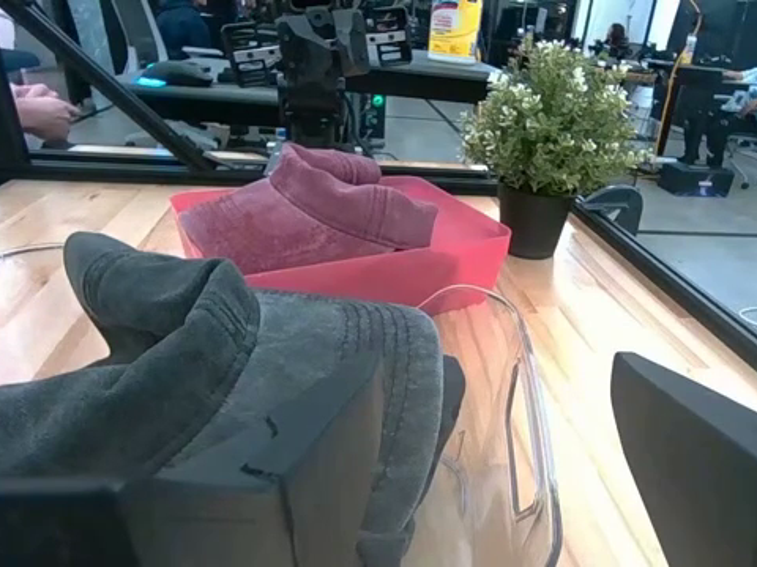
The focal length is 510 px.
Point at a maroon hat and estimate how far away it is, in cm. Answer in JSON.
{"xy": [298, 219], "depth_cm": 39.0}
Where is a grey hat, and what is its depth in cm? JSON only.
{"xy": [223, 347], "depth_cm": 18.4}
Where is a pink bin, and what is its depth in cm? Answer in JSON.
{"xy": [401, 276], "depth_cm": 40.1}
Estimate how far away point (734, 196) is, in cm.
451.8
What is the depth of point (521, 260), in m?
0.576
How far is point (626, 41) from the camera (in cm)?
465.0
